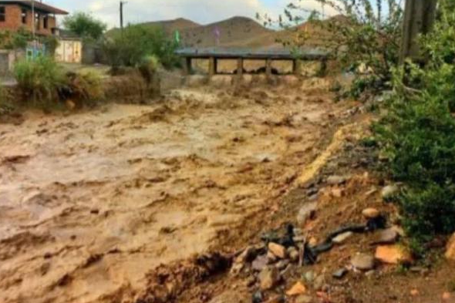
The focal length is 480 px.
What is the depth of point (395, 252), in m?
2.82
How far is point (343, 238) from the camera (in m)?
3.30
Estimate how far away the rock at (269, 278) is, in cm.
316.4
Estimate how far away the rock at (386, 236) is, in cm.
307.0
